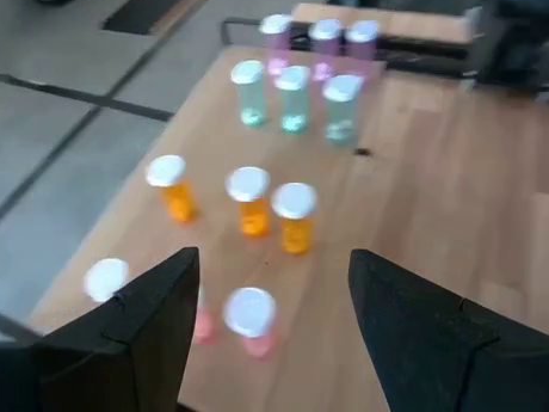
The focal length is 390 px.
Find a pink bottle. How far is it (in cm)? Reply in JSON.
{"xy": [327, 29], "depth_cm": 38.9}
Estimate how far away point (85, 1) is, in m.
2.998
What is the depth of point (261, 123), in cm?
40.1
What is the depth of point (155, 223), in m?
0.341
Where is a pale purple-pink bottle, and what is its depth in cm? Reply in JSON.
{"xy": [358, 41], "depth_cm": 43.2}
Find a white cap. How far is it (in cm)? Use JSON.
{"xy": [250, 308], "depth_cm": 22.2}
